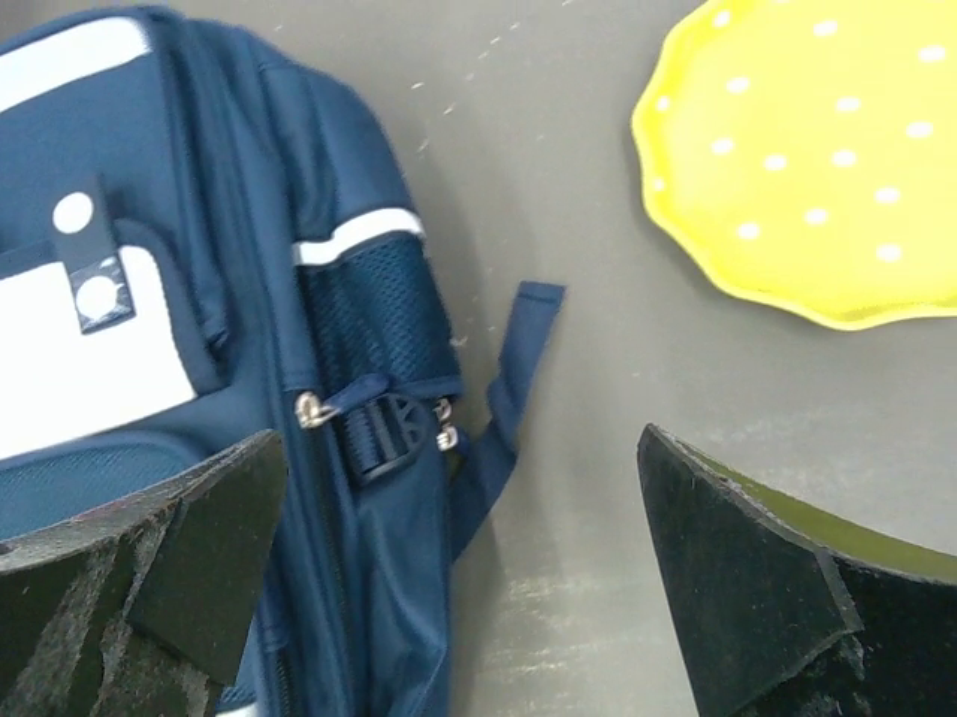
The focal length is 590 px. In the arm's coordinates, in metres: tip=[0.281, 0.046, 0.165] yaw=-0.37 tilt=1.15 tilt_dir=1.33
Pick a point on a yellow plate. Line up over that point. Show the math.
Yellow plate: at (808, 148)
Where the gripper would land: (550, 479)
Gap right in the image ≈ 0.133 m
Gap up in the image ≈ 0.155 m
Image right, in the arm's axes = (cos(yaw), sin(yaw)) = (cos(-0.37), sin(-0.37)) = (0.932, -0.362)
Image up, in the arm's axes = (-sin(yaw), cos(yaw)) = (0.362, 0.932)
Move = gap right * image right + gap up * image up = 0.133 * (0.932, -0.362) + 0.155 * (0.362, 0.932) = (0.180, 0.096) m
Goal = tip + move = (0.281, 0.046) + (0.180, 0.096) = (0.461, 0.142) m
Distance to move = sqrt(0.180^2 + 0.096^2) = 0.204 m
Lined up before moving (within 0.02 m)? 0.204 >= 0.02, so no
